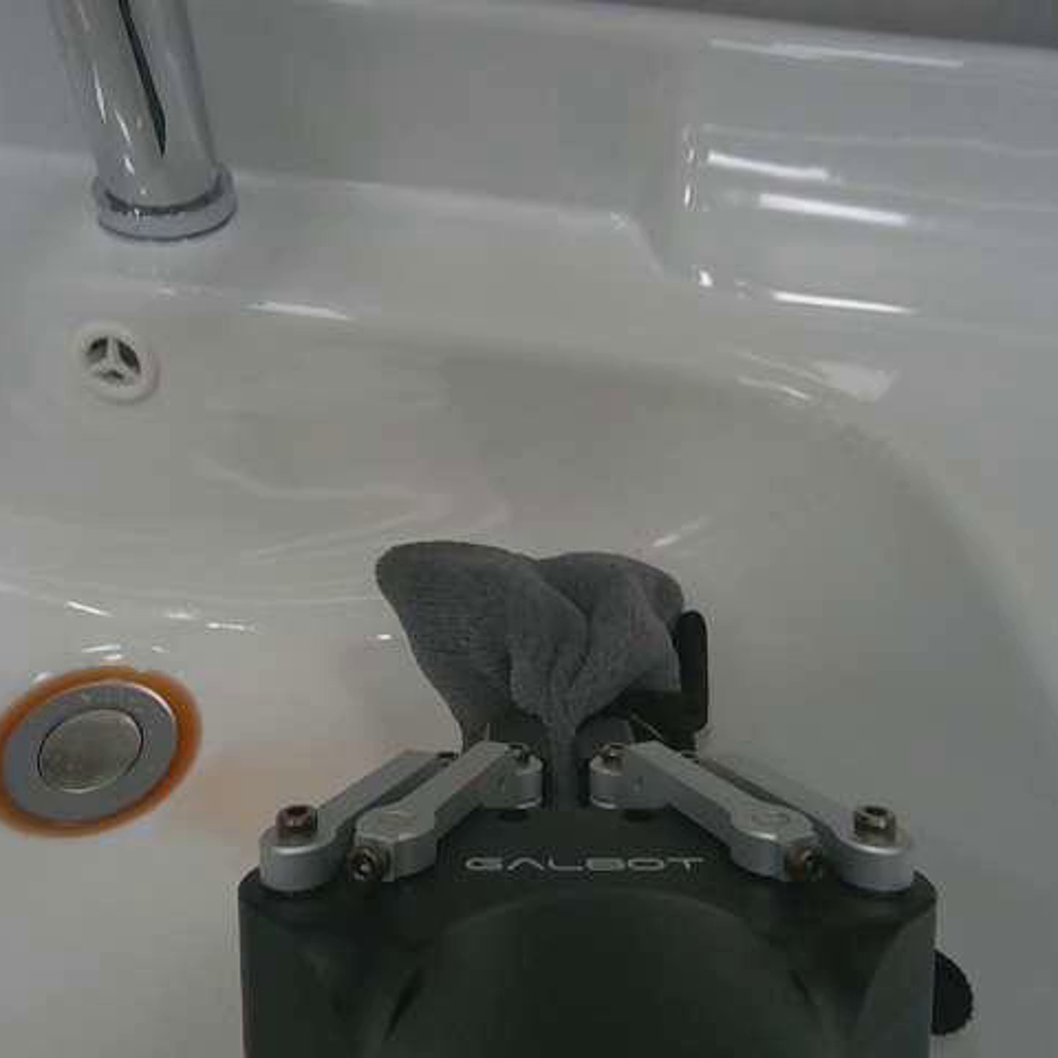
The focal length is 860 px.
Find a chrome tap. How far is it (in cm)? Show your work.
Position in the image: (162, 186)
Edge pixels: (84, 127), (204, 99)
Span in pixels = sqrt((204 - 84)^2 + (127 - 99)^2) = 123 px
Real span ≈ 3.9 cm
Distance = focal length * real span / span in pixels = 860 * 3.9 / 123 = 27.3 cm
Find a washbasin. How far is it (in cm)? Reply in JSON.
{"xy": [818, 320], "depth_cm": 29.4}
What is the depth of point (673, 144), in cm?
31.1
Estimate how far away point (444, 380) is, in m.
0.281
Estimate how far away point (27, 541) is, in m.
0.316
